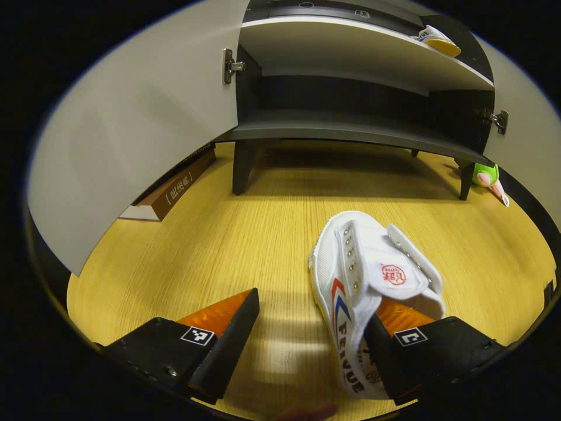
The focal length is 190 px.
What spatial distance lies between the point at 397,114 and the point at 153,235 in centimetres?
61.9

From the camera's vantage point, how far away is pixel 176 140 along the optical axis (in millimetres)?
125

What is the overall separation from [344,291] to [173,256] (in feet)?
0.73

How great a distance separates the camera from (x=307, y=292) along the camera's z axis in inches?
6.76

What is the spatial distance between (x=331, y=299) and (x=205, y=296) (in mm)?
135

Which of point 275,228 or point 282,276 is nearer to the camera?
point 282,276

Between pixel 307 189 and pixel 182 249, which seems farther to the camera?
pixel 307 189

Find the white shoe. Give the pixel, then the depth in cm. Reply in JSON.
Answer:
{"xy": [369, 280], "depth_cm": 10.7}

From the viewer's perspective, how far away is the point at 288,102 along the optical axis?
1.266ft

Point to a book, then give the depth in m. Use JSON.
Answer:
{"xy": [173, 190], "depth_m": 0.312}

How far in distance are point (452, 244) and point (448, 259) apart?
0.121 feet

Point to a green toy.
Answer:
[485,175]

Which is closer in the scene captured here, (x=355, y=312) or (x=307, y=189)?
(x=355, y=312)

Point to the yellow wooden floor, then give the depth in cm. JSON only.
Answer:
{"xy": [220, 245], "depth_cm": 23.4}

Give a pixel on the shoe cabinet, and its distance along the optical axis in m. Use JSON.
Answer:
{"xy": [348, 126], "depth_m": 0.230}

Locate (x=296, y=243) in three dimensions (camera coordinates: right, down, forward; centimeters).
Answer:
(1.9, 4.6, 22.6)

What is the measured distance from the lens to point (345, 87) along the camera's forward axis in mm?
336

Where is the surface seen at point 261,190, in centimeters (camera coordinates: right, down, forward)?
(-3.4, -4.0, 32.7)

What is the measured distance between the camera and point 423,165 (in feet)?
1.25

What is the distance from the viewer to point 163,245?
0.24 m

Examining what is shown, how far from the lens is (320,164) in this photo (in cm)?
39.0

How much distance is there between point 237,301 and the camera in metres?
0.13
